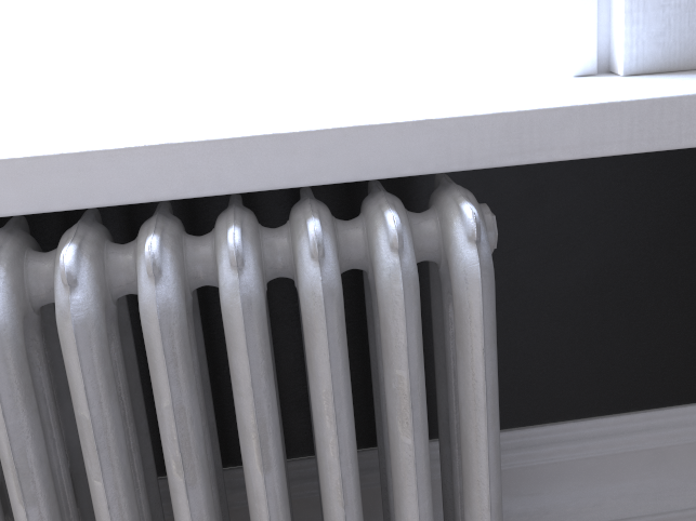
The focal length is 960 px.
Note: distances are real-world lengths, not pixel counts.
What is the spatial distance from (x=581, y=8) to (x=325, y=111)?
0.38 meters

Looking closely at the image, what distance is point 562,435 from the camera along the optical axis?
157cm

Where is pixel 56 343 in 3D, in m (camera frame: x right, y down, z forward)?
(-0.37, 0.10, 1.23)

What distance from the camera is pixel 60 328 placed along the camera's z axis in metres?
1.04

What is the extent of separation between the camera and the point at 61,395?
125cm

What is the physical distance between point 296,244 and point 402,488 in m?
0.32

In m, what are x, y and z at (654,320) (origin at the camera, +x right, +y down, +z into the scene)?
(0.50, 0.10, 1.53)

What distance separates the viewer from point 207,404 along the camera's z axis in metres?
1.28

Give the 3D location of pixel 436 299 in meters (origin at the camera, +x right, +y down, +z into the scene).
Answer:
(0.12, 0.05, 1.27)

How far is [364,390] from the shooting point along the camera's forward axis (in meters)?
1.52

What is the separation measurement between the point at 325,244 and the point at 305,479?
0.60 m

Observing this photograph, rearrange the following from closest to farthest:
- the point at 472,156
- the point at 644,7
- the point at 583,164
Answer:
1. the point at 472,156
2. the point at 644,7
3. the point at 583,164

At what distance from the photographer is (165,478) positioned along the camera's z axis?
1524mm

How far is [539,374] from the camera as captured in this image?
154 cm

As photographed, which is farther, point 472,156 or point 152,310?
point 472,156

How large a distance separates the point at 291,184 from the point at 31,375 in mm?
381

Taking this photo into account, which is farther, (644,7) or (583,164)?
(583,164)

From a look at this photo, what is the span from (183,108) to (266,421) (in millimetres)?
436

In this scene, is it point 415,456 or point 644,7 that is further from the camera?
point 644,7

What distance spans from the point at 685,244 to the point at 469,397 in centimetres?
58

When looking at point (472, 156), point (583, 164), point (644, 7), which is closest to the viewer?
point (472, 156)

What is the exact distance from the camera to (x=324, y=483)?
1.14m

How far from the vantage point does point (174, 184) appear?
1.08 m
